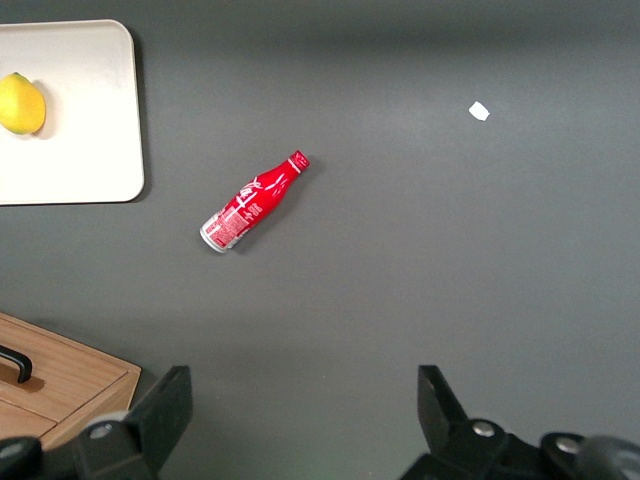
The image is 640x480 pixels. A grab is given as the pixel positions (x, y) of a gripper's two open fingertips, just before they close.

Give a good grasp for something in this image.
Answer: [[242, 182], [274, 219]]

